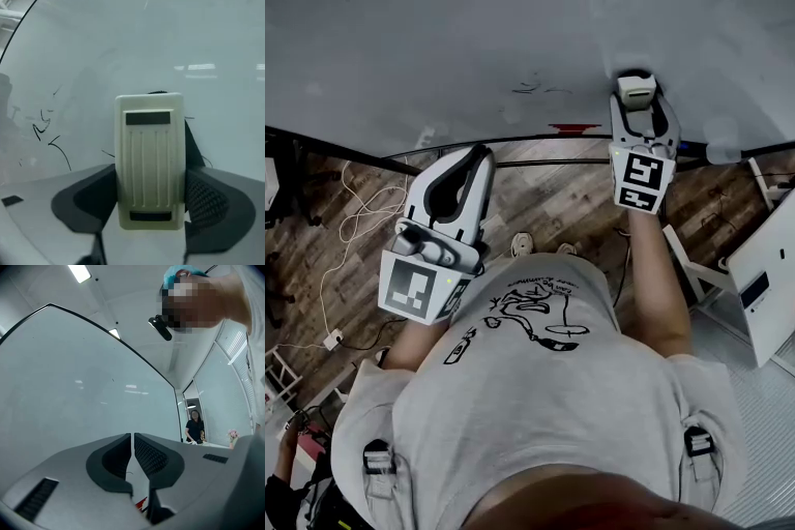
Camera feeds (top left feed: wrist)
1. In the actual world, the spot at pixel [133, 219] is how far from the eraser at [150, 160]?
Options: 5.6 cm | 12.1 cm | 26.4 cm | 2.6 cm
5.6 cm
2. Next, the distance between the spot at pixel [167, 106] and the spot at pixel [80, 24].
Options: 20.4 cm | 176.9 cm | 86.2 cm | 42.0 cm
20.4 cm
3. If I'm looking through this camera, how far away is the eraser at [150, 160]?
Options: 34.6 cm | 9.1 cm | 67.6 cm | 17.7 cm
9.1 cm
